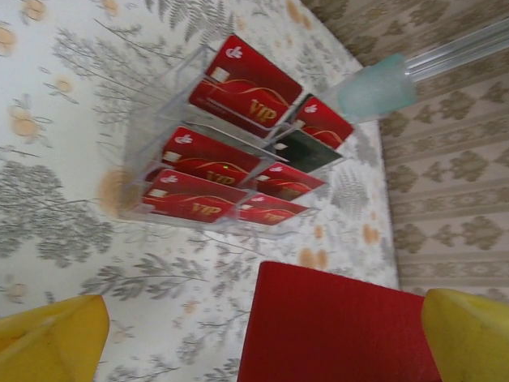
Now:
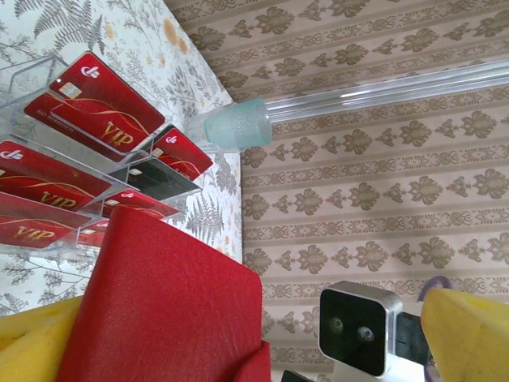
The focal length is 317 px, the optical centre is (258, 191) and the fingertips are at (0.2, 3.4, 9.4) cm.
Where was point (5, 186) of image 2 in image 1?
[181, 169]
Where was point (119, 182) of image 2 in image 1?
[268, 157]
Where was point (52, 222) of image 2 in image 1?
[217, 198]
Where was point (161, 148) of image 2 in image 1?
[302, 119]
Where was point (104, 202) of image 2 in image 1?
[256, 178]
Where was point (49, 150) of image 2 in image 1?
[212, 131]
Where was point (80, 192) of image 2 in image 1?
[237, 170]
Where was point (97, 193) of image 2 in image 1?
[250, 169]
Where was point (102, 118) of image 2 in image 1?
[248, 97]
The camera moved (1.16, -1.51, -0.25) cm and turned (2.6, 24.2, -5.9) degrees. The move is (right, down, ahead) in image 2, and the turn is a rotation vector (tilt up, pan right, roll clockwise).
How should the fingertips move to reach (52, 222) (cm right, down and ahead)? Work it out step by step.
Same point in image 1: (217, 198)
Lens distortion: small
Corrected for the turn = (217, 198) rotated by (-2.6, -24.2, 5.9) degrees = (62, 202)
Parallax in y = 202 - 222 = -20 px
Pixels from centre = 202 - 191 = 11 px
Depth = (focal length * move down - pixels from centre * move ahead) / parallax = (317 * (-1.51) - 11 * (-0.25)) / (-20) = (-478.67 - (-2.75)) / (-20) = -475.92 / (-20) = 23.8 cm
Right of the camera: about -15.7 cm
Down from the camera: about 2.3 cm
Offset = (right, down, depth) - fingertips = (-15.7, 2.3, 23.8) - (0.2, 3.4, 9.4) = (-15.9, -1.1, 14.4) cm
Between the fingers? no
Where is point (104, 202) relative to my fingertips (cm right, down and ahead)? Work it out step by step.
Same point in image 1: (256, 178)
Lens distortion: small
Corrected for the turn = (256, 178) rotated by (-2.6, -24.2, 5.9) degrees = (114, 184)
Parallax in y = 184 - 202 = -18 px
Pixels from centre = 184 - 191 = -7 px
Depth = (focal length * move down - pixels from centre * move ahead) / parallax = (317 * (-1.51) - (-7) * (-0.25)) / (-18) = (-478.67 - 1.75) / (-18) = -480.42 / (-18) = 26.7 cm
Right of the camera = (x - centre x) * depth / focal length = (104 - 258) * 26.7 / 317 = -13.0 cm
Down from the camera = (y - centre y) * depth / focal length = (202 - 191) * 26.7 / 317 = 0.9 cm
Offset = (right, down, depth) - fingertips = (-13.0, 0.9, 26.7) - (0.2, 3.4, 9.4) = (-13.2, -2.5, 17.3) cm
Between the fingers? no
